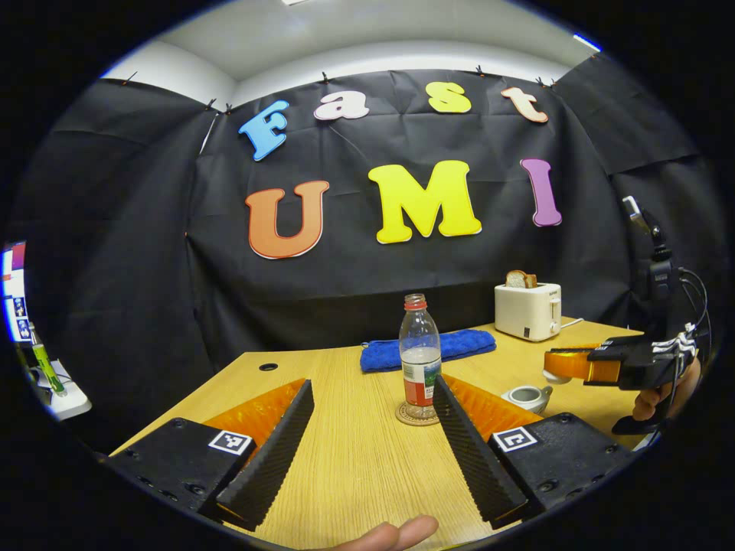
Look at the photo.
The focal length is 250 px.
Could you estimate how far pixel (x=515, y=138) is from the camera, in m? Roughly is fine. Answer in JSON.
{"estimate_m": 0.72}
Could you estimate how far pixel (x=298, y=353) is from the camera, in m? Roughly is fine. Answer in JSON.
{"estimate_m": 0.69}
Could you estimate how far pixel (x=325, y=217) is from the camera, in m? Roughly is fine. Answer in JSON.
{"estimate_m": 0.76}
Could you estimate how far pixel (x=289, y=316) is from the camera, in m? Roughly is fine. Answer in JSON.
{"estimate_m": 0.73}
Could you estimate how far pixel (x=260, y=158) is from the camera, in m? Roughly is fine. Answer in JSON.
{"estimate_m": 0.77}
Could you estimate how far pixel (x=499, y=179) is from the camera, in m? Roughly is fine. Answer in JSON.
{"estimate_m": 0.73}
